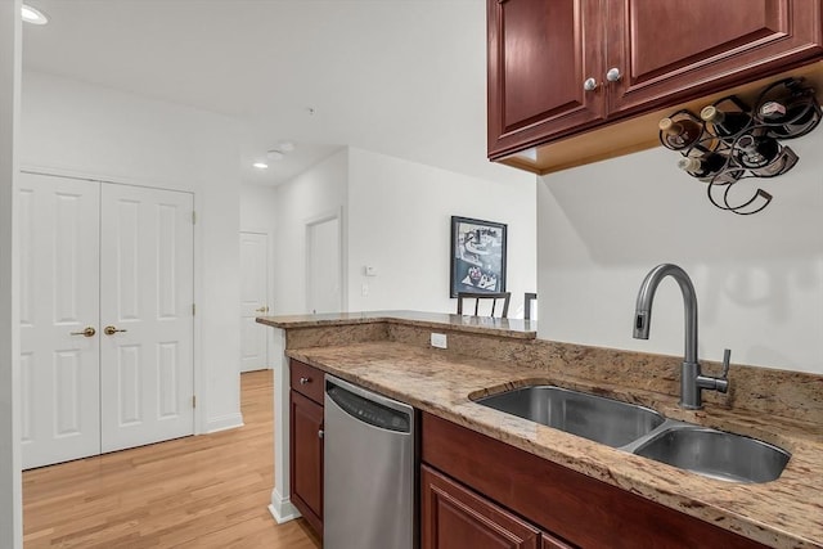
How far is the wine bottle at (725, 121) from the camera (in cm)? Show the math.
Opposite edges: (700, 113), (749, 122)
Actual size: about 12.1 cm
Size in pixels = sqrt((749 - 700)^2 + (122 - 113)^2) = 50 px
Focal length: about 400 px
Depth = focal length * actual size / size in pixels = 400 * 12.1 / 50 = 96.8 cm
